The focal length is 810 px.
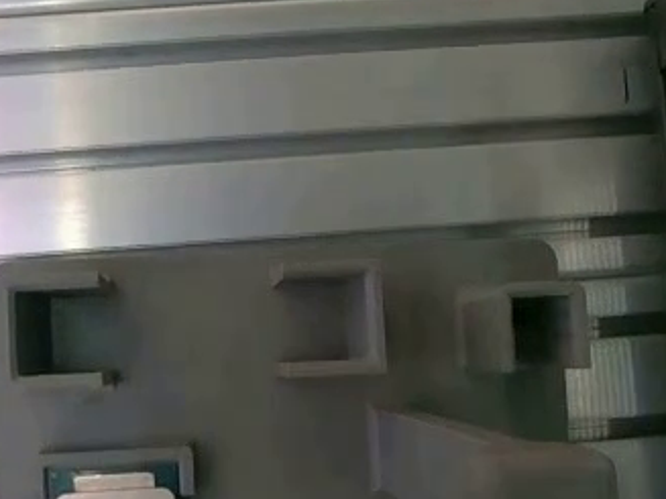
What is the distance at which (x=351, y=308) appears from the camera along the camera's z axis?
29.5cm

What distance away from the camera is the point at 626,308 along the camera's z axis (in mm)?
334

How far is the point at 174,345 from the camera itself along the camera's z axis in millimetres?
296

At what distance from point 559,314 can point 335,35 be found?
13.7 centimetres

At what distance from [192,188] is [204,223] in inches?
0.56

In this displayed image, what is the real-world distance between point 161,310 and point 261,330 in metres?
0.04

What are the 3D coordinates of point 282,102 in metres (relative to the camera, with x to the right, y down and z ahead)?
(-0.021, -0.057, 0.320)

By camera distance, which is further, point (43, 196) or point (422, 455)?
point (43, 196)

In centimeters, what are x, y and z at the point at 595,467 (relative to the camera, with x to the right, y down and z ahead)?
(5.4, 4.5, 17.3)

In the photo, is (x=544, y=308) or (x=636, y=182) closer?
(x=544, y=308)

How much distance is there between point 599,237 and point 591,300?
0.99 inches

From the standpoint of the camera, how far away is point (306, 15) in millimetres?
326

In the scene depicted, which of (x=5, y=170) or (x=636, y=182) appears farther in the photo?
(x=636, y=182)

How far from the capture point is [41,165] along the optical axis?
303mm

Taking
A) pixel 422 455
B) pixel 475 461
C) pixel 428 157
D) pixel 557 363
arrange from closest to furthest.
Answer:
pixel 475 461
pixel 422 455
pixel 557 363
pixel 428 157

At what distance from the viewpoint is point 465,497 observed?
0.18 meters

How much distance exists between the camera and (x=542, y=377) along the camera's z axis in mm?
320

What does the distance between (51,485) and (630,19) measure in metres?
0.29

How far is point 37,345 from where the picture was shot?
0.27m

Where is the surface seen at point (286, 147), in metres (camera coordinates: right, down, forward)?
(-0.019, -0.039, 0.319)

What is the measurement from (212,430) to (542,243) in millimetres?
146

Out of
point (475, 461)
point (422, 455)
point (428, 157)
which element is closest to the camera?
point (475, 461)

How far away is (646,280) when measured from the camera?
0.34 metres
